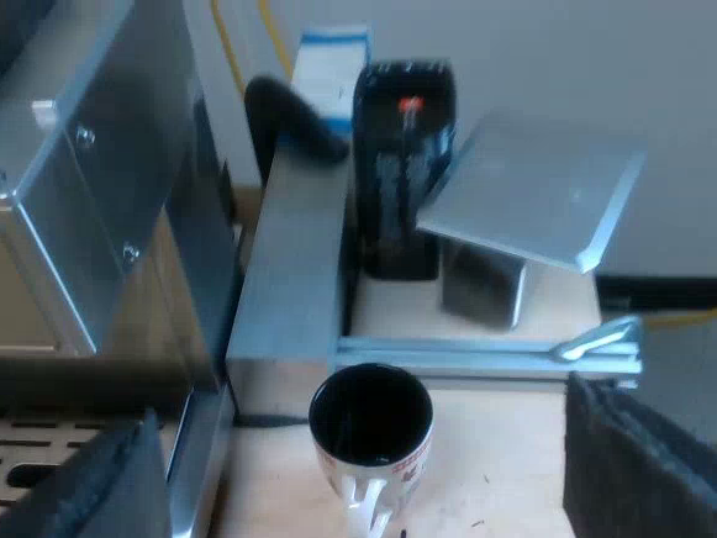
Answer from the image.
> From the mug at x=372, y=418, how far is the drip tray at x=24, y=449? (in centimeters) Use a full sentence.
Going straight from the mug to the drip tray covers 25.3 centimeters.
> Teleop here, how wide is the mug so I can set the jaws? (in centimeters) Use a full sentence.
The physical width of the mug comes out to 7.4 centimeters.
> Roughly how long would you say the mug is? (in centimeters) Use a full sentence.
The real-world length of the mug comes to approximately 11.1 centimeters.
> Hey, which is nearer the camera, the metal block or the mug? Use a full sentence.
Of the two, the metal block and the mug, the one nearest the camera is the mug.
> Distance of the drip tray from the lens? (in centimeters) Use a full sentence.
The drip tray has a depth from the camera of 55.0 centimeters.
